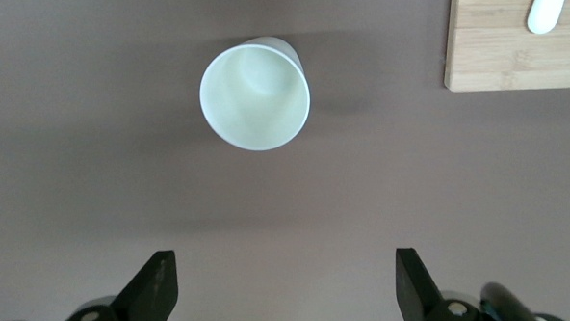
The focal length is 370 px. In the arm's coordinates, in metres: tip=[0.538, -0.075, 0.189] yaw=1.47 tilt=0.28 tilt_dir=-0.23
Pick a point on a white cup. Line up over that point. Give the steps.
White cup: pixel (253, 93)
Going straight down, the gripper lands at: (303, 103)
Offset right in the image: about -0.043 m
Offset up in the image: about 0.014 m
Image right, in the arm's axes = (cos(yaw), sin(yaw)) = (cos(1.47), sin(1.47)) = (0.101, 0.995)
Image up, in the arm's axes = (-sin(yaw), cos(yaw)) = (-0.995, 0.101)
Move = offset right * image right + offset up * image up = -0.043 * (0.101, 0.995) + 0.014 * (-0.995, 0.101) = (-0.018, -0.041) m
Goal = tip + move = (0.538, -0.075) + (-0.018, -0.041) = (0.520, -0.116) m
Distance to move = sqrt((-0.018)^2 + (-0.041)^2) = 0.045 m
Lined up to begin with (within 0.02 m)? 0.045 >= 0.02, so no
